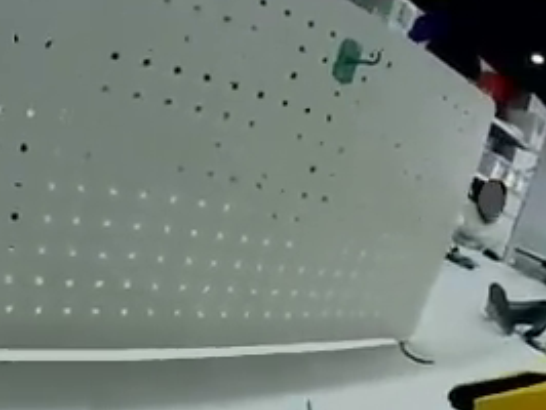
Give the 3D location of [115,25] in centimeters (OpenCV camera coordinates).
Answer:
(-11.5, -13.8, 29.0)

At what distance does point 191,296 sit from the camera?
39.0 cm

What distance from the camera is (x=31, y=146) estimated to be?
28.3 centimetres

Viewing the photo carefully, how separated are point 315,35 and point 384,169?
17.0 centimetres

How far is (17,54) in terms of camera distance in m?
0.259

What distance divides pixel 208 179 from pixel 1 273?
18.9cm

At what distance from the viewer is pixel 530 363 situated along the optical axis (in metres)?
0.645

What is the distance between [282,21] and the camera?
1.162ft

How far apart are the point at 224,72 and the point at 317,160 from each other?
0.421 ft

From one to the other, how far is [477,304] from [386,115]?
71.7cm

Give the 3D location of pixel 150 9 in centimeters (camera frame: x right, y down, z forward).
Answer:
(-9.2, -15.2, 29.8)

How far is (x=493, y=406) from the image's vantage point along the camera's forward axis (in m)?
0.096

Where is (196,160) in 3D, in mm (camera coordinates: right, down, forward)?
(-63, -38, 355)

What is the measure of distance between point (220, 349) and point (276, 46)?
30.4 centimetres

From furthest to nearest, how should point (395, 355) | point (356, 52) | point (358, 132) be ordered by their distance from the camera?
1. point (395, 355)
2. point (358, 132)
3. point (356, 52)

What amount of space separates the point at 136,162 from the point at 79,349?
171 mm

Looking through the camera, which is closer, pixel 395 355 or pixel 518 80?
pixel 395 355

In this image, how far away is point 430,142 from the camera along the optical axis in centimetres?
49.2

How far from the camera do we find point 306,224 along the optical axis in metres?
0.434

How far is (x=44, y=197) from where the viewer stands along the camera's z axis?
11.76 inches

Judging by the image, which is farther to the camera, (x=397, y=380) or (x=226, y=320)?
(x=397, y=380)

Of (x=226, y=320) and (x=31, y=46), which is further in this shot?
(x=226, y=320)

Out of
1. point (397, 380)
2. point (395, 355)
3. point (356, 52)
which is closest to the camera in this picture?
point (356, 52)
